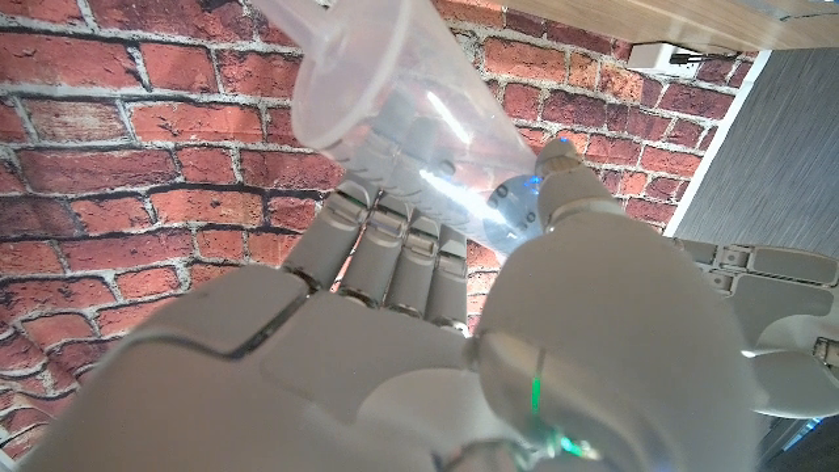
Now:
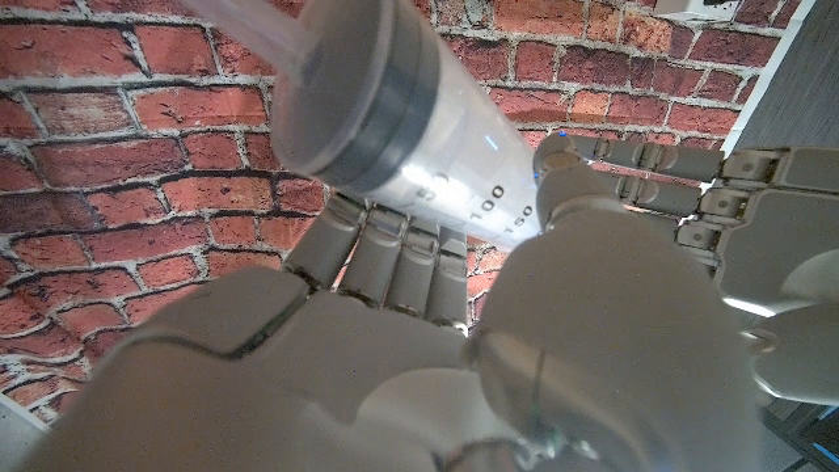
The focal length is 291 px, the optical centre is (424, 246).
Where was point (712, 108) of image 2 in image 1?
[679, 152]
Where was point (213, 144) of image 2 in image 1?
[207, 159]
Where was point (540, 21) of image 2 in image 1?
[527, 66]
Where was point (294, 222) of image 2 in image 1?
[283, 238]
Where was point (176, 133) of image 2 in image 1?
[170, 145]
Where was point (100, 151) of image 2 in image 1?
[90, 159]
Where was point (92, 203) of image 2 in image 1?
[75, 210]
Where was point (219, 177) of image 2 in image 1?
[210, 191]
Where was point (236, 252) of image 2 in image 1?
[221, 266]
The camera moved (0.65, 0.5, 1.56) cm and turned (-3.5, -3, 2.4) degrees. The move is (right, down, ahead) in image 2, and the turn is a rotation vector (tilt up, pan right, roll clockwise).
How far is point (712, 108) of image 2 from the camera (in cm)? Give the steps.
Same point in image 1: (679, 152)
Lens distortion: small, but non-square pixels can throw off triangulation
Estimated depth ≈ 75.5 cm
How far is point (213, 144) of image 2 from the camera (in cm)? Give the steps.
Same point in image 1: (207, 159)
Lens distortion: small
Without the rotation = (207, 159) rotated by (3.5, 3, -2.4) degrees = (222, 152)
Parallax in x = 222 - 213 = 9 px, too small to triangulate
Estimated depth ≈ 50.9 cm
